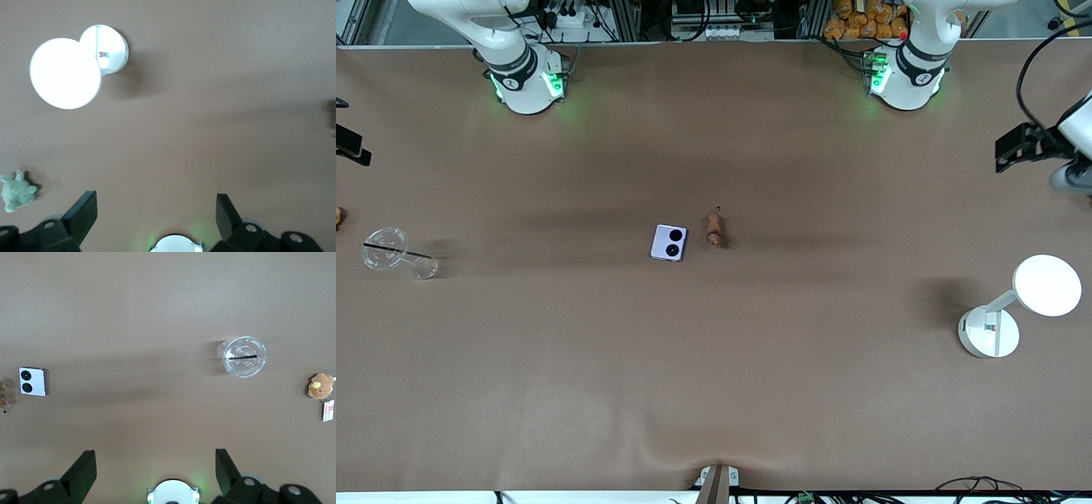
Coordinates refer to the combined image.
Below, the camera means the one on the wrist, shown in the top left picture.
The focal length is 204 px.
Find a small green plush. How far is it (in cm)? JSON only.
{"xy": [17, 191], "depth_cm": 63.0}
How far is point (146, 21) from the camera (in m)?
0.518
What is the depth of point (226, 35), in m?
0.522
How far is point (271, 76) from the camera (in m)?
0.549
